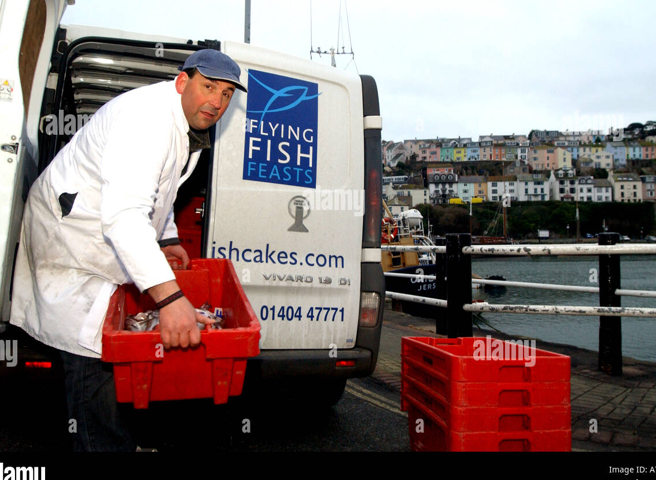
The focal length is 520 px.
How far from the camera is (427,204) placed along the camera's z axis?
261ft

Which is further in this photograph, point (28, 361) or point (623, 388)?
point (623, 388)

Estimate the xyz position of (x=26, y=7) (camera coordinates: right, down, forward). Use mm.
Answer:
(-1357, -1045, 2318)

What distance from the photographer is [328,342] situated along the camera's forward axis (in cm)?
365

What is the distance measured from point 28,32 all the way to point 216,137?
117 cm

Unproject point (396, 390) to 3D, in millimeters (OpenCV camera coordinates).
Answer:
(629, 1375, 4765)

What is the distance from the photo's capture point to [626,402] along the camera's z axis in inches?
159

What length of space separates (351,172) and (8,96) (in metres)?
2.15

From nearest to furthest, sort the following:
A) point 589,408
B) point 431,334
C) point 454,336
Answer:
point 589,408 → point 454,336 → point 431,334

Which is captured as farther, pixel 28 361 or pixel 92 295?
pixel 28 361

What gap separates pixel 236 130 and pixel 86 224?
1525mm

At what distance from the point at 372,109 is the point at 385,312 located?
6.70 m

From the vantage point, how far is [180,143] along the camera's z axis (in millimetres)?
2125

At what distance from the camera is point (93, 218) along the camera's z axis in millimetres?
2076

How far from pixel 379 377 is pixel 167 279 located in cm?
372

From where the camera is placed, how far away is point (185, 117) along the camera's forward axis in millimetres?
2161

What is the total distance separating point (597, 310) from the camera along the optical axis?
4396mm

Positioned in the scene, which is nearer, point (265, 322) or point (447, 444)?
point (447, 444)

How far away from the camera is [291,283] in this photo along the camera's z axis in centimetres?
356

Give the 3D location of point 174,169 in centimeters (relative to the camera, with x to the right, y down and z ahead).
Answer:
(-64, -30, 218)

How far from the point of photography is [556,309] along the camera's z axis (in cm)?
452

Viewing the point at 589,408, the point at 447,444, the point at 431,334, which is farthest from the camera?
the point at 431,334
